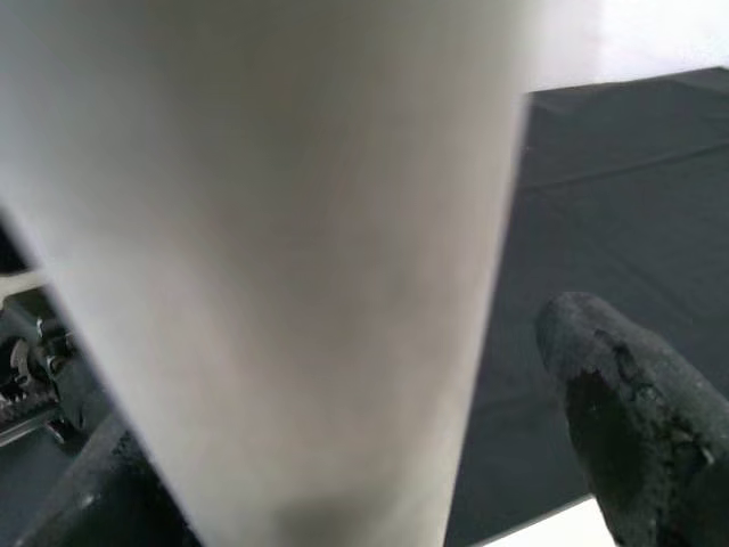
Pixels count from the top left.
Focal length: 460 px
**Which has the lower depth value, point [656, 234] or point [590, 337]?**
point [590, 337]

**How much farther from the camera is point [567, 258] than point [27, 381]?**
0.148 m

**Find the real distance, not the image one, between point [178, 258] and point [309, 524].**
0.041 m

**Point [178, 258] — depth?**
0.052 m

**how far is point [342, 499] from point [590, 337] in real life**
0.048 m

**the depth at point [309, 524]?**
0.064 m

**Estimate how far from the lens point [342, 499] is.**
0.064 m

